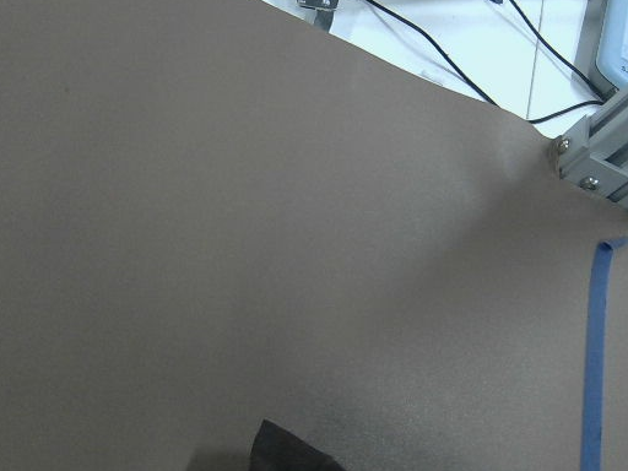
1. does the spot at pixel 545,23 exceed 100 cm in distance from the camera
no
2. Is the spot at pixel 256,258 more than 30 cm from where the picture was taken?
no
3. Does the spot at pixel 475,77 lie farther from the camera than the spot at pixel 157,142?
yes
4. Depth to the spot at pixel 580,198, please. In centimetres, please.
32.9
5. depth from camera for the spot at pixel 47,215
In centimetres, please.
22.6
6. Checking: how far is the spot at pixel 68,329 from my camera right now in centimetres?
20.8
7. Please give distance of the spot at pixel 47,215 from the spot at pixel 157,142. In centimetres, please.
5.9
